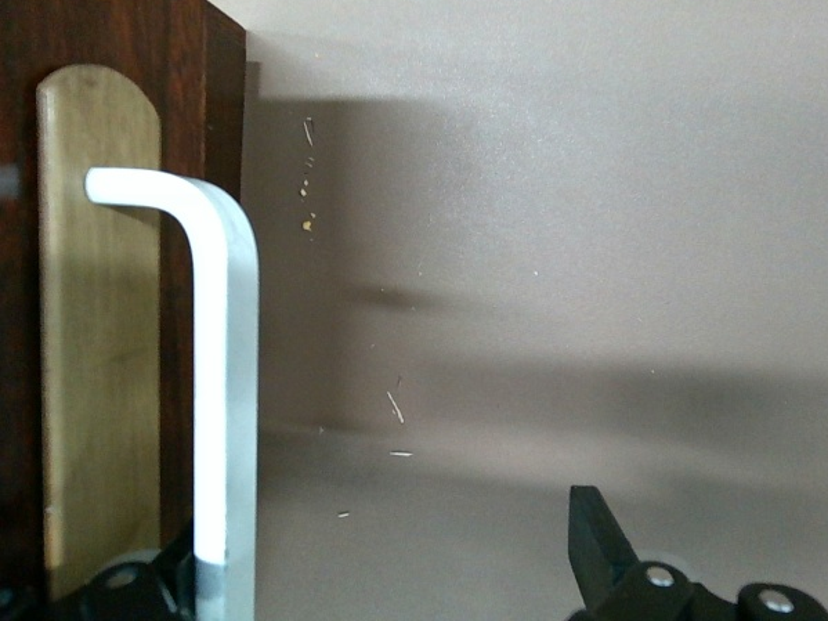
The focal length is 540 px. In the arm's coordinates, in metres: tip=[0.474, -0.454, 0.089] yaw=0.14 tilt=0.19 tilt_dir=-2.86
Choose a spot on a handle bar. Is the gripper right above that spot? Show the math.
Handle bar: pixel (223, 400)
Where the gripper would land: (465, 397)
Error right in the picture ≈ -0.022 m
Error up in the picture ≈ 0.049 m
Picture right, in the arm's axes = (cos(yaw), sin(yaw)) = (cos(0.14), sin(0.14)) = (0.990, 0.140)
Picture up, in the arm's axes = (-sin(yaw), cos(yaw)) = (-0.140, 0.990)
Move = error right · picture right + error up · picture up = -0.022 · (0.990, 0.140) + 0.049 · (-0.140, 0.990) = (-0.029, 0.045) m
Goal = tip + move = (0.474, -0.454) + (-0.029, 0.045) = (0.445, -0.409) m
Length of the move = √((-0.029)² + 0.045²) = 0.054 m
Lined up (within 0.02 m)? 0.054 ≥ 0.02, so no
